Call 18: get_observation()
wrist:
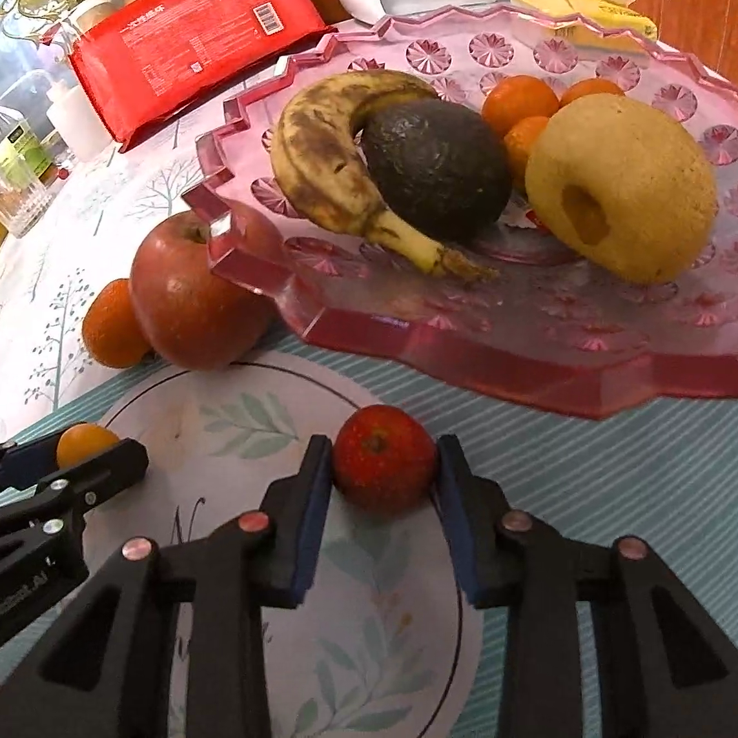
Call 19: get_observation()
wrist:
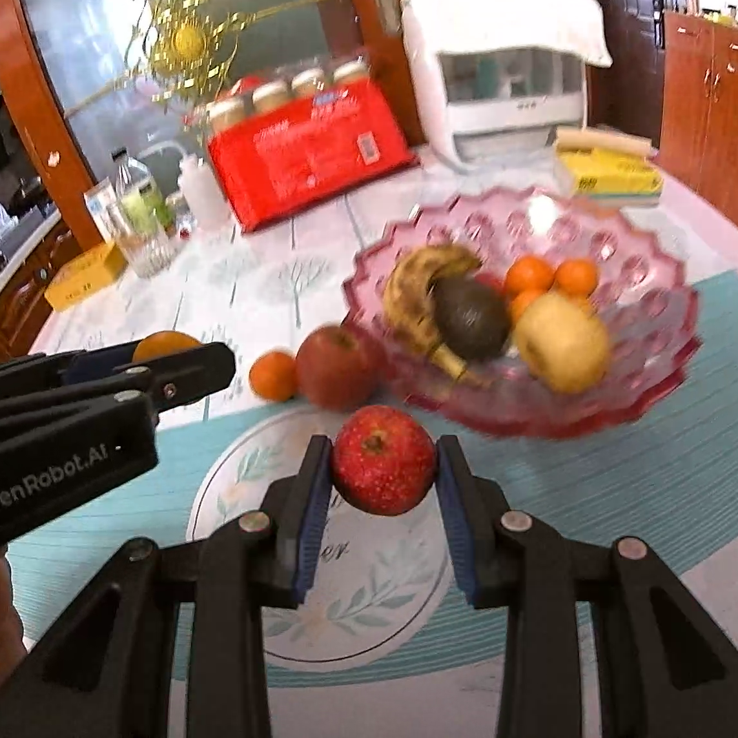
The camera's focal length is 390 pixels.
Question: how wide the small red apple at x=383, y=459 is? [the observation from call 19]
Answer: ~1.2 inches

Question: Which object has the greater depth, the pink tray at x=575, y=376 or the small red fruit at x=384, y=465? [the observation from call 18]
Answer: the small red fruit

